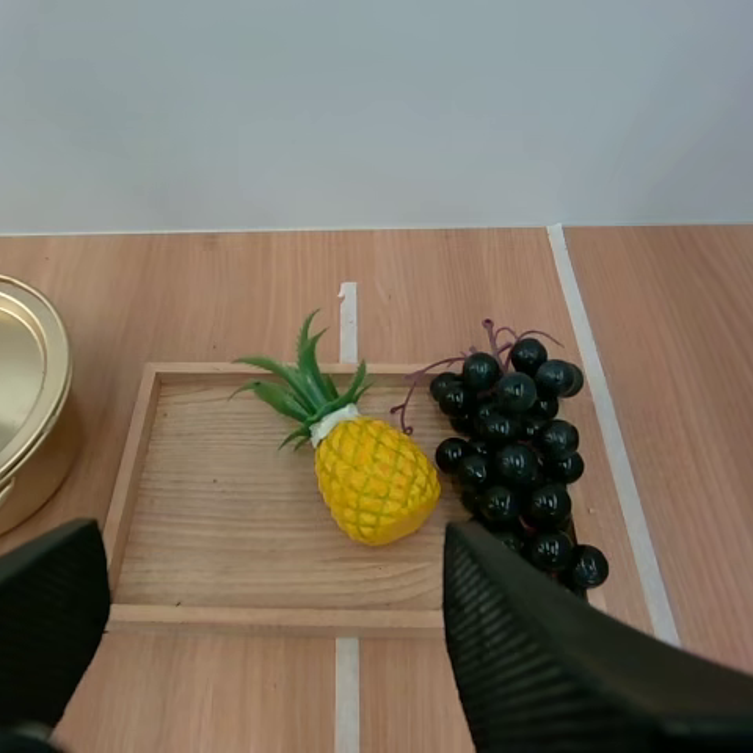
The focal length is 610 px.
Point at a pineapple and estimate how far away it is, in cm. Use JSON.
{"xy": [378, 485], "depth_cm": 29.3}
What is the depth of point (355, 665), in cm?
30.7
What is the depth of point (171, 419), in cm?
38.4
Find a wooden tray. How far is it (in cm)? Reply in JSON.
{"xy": [225, 540], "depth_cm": 33.9}
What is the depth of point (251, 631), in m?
0.312
